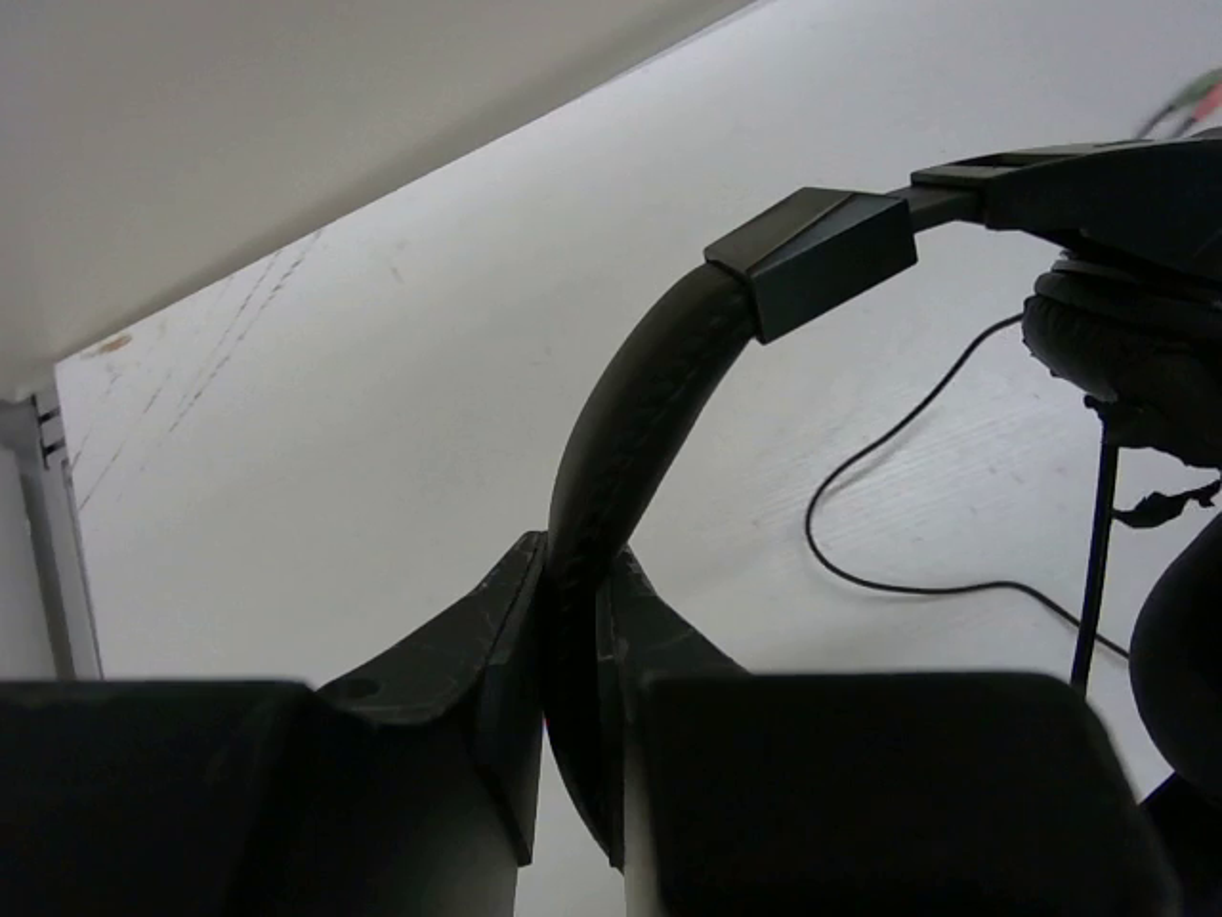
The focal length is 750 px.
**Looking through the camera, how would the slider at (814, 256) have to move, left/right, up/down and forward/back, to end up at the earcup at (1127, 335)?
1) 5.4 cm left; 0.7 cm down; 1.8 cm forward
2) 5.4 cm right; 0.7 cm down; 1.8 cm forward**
2) 5.4 cm right; 0.7 cm down; 1.8 cm forward

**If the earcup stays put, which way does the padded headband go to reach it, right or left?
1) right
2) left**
1) right

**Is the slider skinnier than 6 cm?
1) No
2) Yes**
2) Yes

